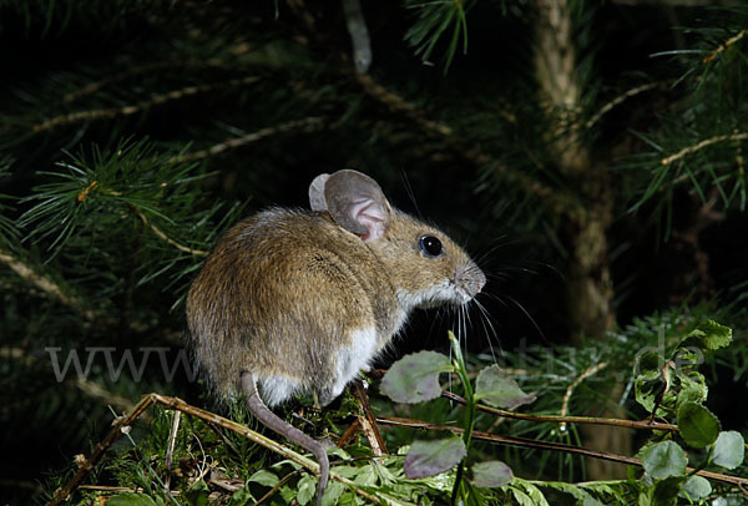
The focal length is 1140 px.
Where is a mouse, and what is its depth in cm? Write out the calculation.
Pixel: (317, 295)
Endpoints: (202, 373), (431, 226)
Size in pixels = sqrt((431 - 202)^2 + (373 - 226)^2) = 272 px
Real size ≈ 7.4 cm
Distance from the camera = focal length * real size / size in pixels = 1140 * 7.4 / 272 = 31.0 cm
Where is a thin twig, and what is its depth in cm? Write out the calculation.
Pixel: (569, 419)
Endpoints: (441, 394), (676, 429)
Size in pixels = sqrt((676 - 441)^2 + (429 - 394)^2) = 238 px
Real size ≈ 5.1 cm
Distance from the camera = focal length * real size / size in pixels = 1140 * 5.1 / 238 = 24.4 cm
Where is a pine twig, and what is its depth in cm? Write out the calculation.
Pixel: (140, 105)
Endpoints: (33, 127), (257, 77)
Size in pixels = sqrt((257 - 33)^2 + (127 - 77)^2) = 230 px
Real size ≈ 7.8 cm
Distance from the camera = focal length * real size / size in pixels = 1140 * 7.8 / 230 = 38.7 cm
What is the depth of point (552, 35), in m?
0.419
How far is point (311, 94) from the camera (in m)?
0.395
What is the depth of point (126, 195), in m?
0.308
